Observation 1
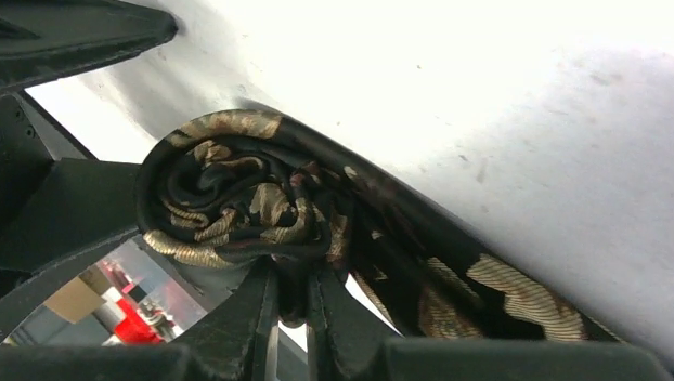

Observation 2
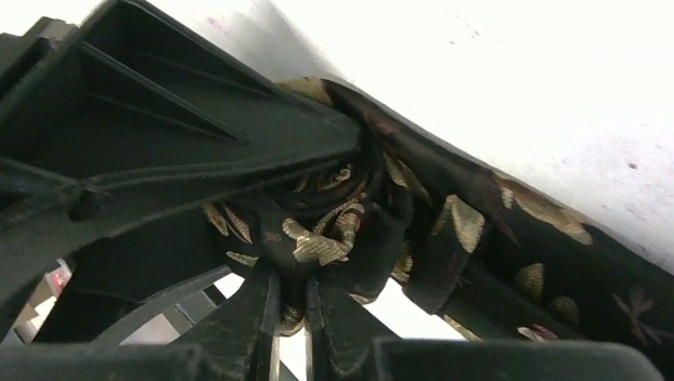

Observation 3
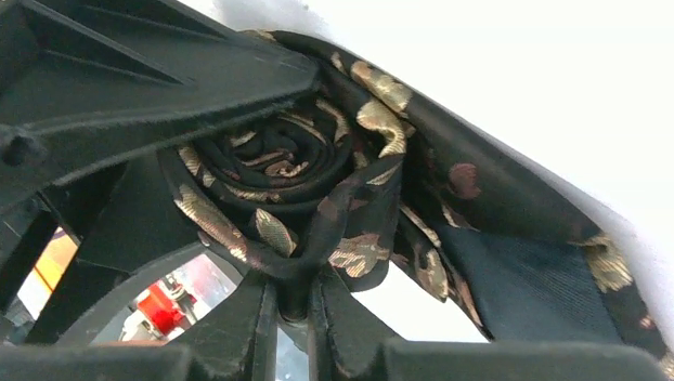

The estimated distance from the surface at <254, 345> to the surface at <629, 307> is 3.6 in.
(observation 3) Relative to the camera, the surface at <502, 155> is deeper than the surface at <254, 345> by 1.6 in.
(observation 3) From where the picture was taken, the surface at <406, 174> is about 5.9 in away.
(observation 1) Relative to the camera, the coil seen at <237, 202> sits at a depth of 5.5 in.
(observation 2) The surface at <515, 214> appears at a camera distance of 5.0 in.
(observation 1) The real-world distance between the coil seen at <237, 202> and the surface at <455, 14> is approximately 3.3 in.
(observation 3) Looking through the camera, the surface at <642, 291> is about 4.6 in away.
